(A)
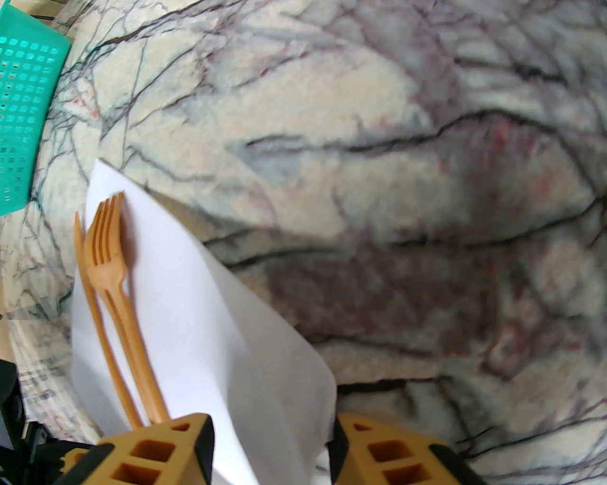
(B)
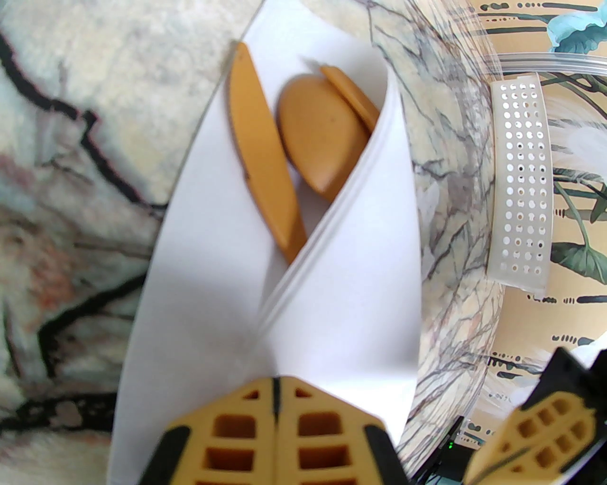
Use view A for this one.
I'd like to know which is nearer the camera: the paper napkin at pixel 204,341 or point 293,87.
Point 293,87.
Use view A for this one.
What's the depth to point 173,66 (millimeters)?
Approx. 128mm.
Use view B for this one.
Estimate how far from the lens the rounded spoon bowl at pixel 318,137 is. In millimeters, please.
Approx. 84mm.
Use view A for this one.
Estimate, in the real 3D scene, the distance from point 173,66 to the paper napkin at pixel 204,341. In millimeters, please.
Approx. 125mm.
